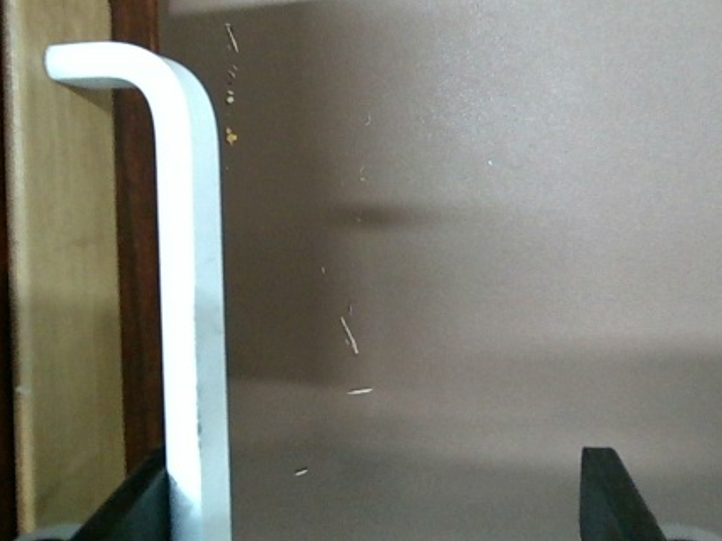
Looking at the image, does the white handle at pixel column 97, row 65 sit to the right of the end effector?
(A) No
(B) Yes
(A) No
